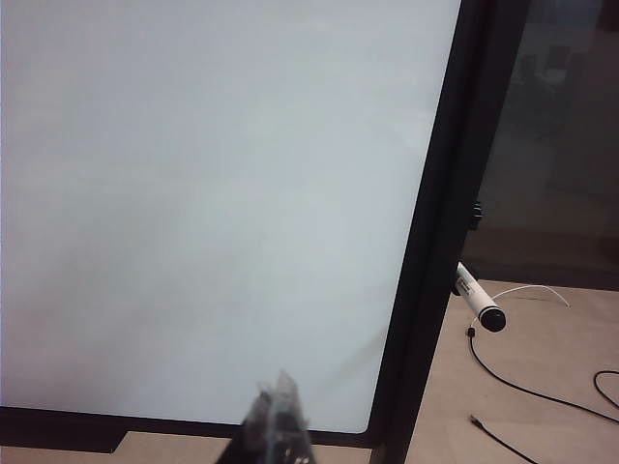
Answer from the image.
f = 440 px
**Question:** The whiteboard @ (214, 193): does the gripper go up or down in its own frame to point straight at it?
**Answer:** Down.

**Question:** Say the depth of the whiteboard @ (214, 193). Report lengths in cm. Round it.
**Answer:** 31 cm.

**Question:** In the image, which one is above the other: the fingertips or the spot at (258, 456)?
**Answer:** The fingertips.

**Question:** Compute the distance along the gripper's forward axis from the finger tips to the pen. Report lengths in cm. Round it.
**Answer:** 16 cm.

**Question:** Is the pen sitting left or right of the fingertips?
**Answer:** Right.

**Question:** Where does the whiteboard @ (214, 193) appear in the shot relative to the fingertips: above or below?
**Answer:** Above.

